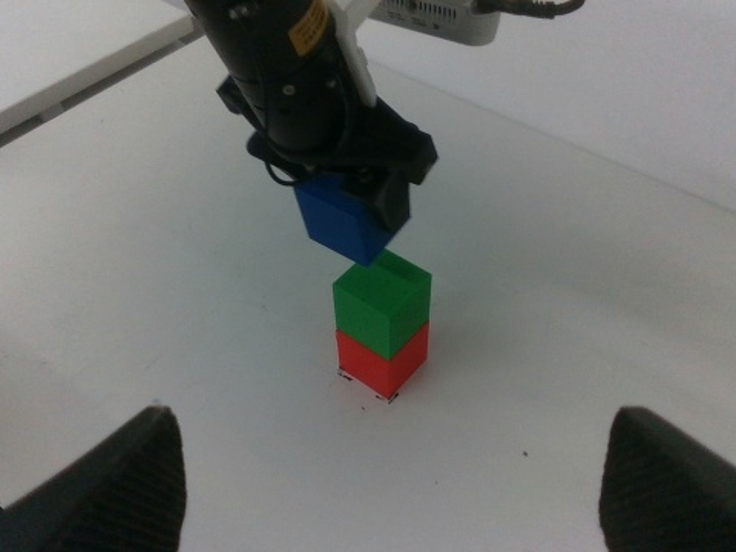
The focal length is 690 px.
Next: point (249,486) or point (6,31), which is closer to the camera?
Point (249,486).

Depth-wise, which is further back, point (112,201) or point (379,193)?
Point (112,201).

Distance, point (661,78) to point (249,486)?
50.4 cm.

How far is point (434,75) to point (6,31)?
55.9 cm.

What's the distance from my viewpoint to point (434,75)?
80.9 cm.

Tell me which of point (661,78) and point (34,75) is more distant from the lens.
Point (34,75).

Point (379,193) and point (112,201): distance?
38.7 cm.

